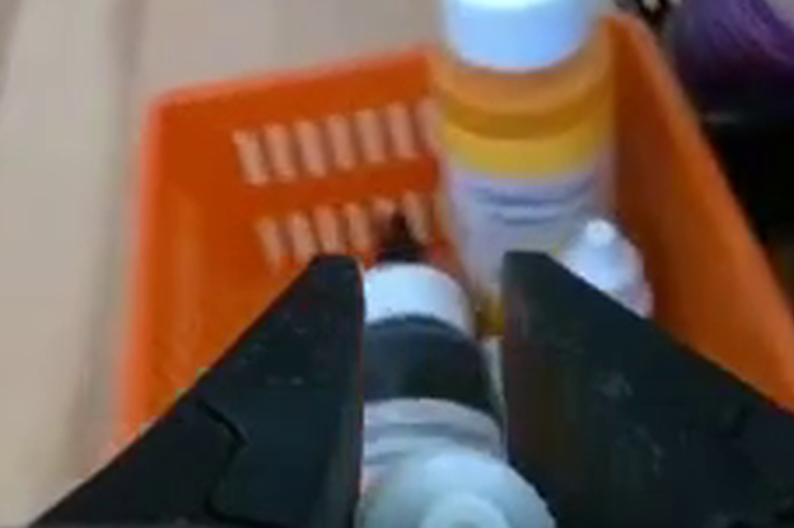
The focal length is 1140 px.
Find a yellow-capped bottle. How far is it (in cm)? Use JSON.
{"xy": [522, 64], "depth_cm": 20.1}
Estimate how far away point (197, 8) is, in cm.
38.4
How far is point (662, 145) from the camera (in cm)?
22.4
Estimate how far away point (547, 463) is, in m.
0.086
